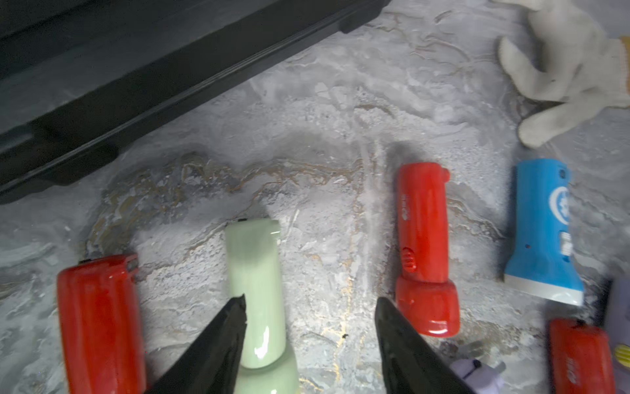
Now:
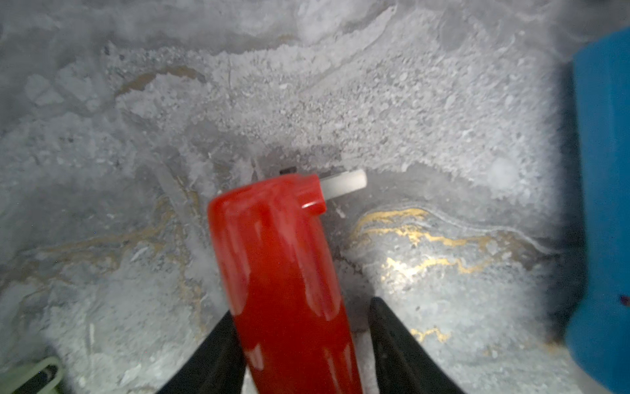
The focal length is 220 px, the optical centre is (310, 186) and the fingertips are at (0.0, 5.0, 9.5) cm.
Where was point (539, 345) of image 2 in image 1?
[493, 278]
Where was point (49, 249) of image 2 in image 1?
[292, 162]
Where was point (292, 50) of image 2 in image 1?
[429, 121]
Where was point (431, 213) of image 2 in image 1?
[464, 205]
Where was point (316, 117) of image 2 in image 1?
[431, 150]
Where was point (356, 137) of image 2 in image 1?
[444, 164]
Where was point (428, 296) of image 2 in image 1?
[457, 242]
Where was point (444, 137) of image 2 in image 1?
[474, 176]
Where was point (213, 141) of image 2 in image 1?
[389, 143]
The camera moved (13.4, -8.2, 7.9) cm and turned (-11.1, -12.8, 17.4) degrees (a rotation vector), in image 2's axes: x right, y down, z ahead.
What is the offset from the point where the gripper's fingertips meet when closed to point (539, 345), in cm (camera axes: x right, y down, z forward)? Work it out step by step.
Match in image 1: (493, 278)
Lens distortion: small
With the camera's turn undone = (493, 278) rotated by (11.1, 12.8, -17.4) degrees = (604, 171)
Parallax in y = 171 − 345 = -174 px
Pixels from centre = 171 − 186 = -15 px
Depth = (focal length × move down − pixels from centre × move ahead) / parallax = (220 × (-8.2) − (-15) × 7.9) / (-174) = (-1804 − (-118.5)) / (-174) = -1685.5 / (-174) = 9.7 cm
Right of the camera ≈ 10.1 cm
Down from the camera ≈ 6.6 cm
From the fingertips = (right, down, depth) − fingertips = (10.1, 6.6, 9.7) − (0.0, 5.0, 9.5) = (10.1, 1.6, 0.2) cm
Between the fingers? no
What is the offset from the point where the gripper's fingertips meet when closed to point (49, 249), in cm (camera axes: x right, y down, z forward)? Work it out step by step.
Match in image 1: (292, 162)
Lens distortion: small
With the camera's turn undone = (292, 162) rotated by (11.1, 12.8, -17.4) degrees = (328, 117)
Parallax in x = 328 − 49 = 279 px
Pixels from centre = 328 − 310 = 18 px
Depth = (focal length × move right − pixels from centre × move ahead) / parallax = (220 × 13.4 − 18 × 7.9) / 279 = (2948 − 142.2) / 279 = 2805.8 / 279 = 10.1 cm
Right of the camera = (x − centre x) × depth / focal length = (49 − 310) × 10.1 / 220 = -12.0 cm
Down from the camera = (y − centre y) × depth / focal length = (249 − 186) × 10.1 / 220 = 2.9 cm
From the fingertips = (right, down, depth) − fingertips = (-12.0, 2.9, 10.1) − (0.0, 5.0, 9.5) = (-12.0, -2.1, 0.6) cm
Between the fingers? no
